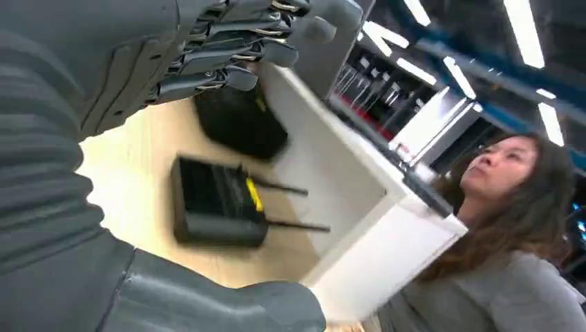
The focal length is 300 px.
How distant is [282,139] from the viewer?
27.91 inches

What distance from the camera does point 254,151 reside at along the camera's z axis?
27.54 inches

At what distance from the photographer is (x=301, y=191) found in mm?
625
